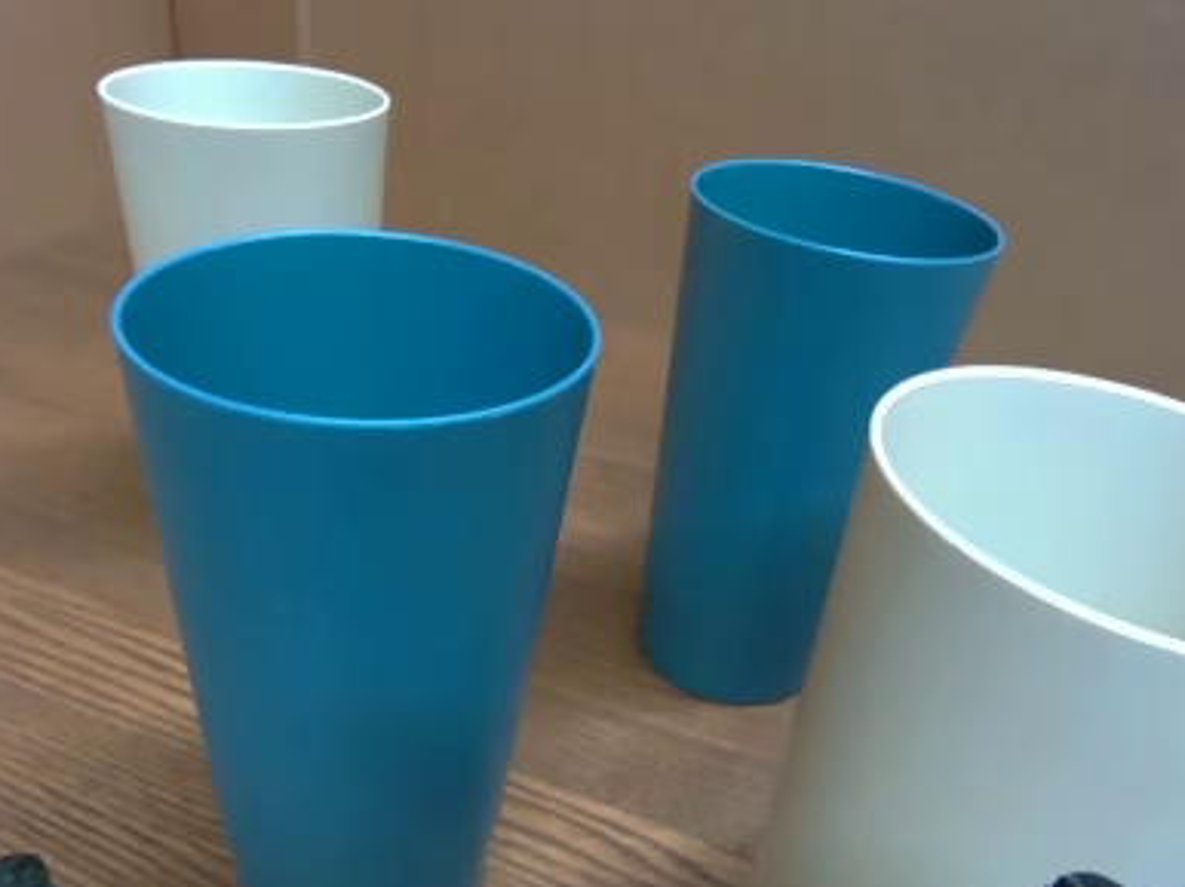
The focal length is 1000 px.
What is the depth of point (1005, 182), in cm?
50.9
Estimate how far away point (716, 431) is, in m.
0.301
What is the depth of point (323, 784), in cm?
20.6
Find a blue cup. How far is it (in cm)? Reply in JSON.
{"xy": [360, 363], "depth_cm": 23.6}
